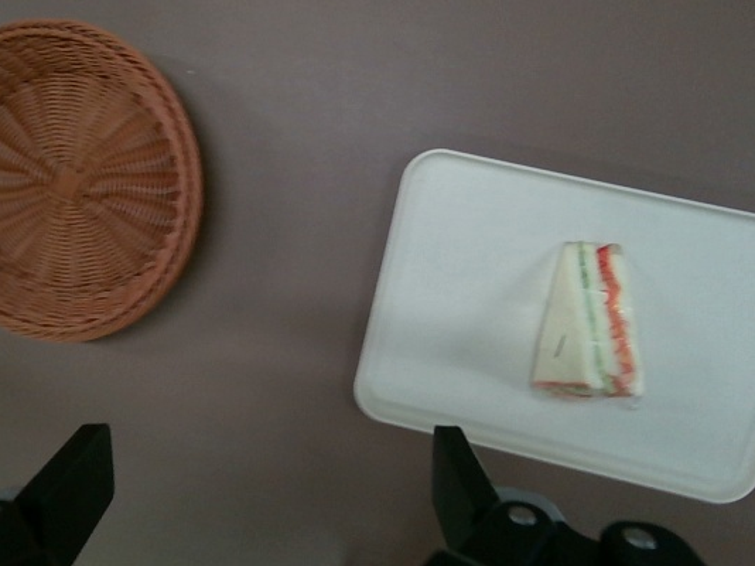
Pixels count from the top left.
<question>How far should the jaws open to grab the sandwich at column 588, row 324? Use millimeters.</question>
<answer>about 75 millimeters</answer>
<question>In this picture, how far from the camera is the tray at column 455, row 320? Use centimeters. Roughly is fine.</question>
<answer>about 52 centimeters</answer>
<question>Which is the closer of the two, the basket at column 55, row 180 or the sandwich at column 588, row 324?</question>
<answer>the sandwich</answer>
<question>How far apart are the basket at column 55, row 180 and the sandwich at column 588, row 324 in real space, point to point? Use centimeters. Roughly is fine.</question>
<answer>about 51 centimeters</answer>
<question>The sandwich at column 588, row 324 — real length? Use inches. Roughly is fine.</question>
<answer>about 5 inches</answer>
